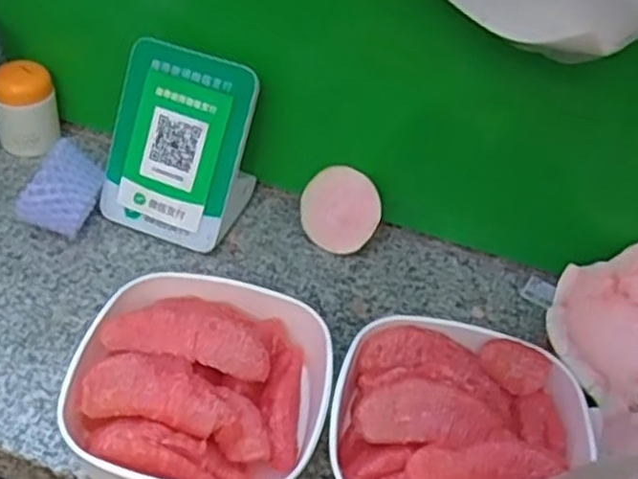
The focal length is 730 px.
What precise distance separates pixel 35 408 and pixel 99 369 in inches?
3.00

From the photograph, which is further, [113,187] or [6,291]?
[113,187]

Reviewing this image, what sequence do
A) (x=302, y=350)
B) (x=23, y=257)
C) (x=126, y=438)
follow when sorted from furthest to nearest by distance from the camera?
(x=23, y=257)
(x=302, y=350)
(x=126, y=438)

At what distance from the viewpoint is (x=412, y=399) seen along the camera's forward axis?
46.3 cm

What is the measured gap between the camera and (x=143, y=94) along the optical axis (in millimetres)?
605

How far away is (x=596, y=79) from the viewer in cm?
51.7

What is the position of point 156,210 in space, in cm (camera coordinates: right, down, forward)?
(-13.9, -2.5, 61.7)

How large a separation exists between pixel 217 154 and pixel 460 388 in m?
0.272

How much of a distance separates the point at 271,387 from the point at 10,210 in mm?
308

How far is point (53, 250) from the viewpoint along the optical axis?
1.977ft

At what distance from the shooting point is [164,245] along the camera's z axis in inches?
24.48

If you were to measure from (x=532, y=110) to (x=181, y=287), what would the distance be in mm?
301

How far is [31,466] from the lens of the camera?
1.555 ft

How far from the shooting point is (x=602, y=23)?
18.17 inches

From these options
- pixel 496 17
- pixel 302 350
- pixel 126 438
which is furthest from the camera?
pixel 302 350

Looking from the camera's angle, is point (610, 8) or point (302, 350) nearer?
point (610, 8)

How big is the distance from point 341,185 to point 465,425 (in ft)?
0.822

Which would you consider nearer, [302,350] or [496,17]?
[496,17]

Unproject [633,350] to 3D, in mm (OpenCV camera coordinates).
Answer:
(248, 87, 587)

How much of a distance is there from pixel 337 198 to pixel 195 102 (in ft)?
0.479

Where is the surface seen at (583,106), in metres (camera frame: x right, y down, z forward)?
(0.196, -0.099, 0.552)

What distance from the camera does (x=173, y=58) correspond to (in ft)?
1.944

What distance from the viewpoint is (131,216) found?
0.625 meters
